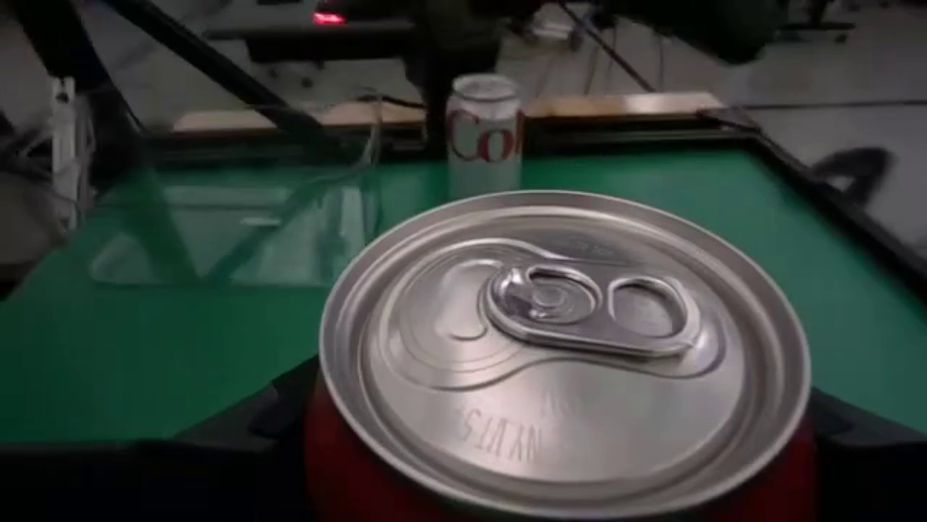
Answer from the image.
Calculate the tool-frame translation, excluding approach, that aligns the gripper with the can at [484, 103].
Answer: It's 0.002 m right and 0.042 m up in the gripper's frame.
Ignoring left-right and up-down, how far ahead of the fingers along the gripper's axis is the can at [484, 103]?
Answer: 0.300 m from the fingertips.
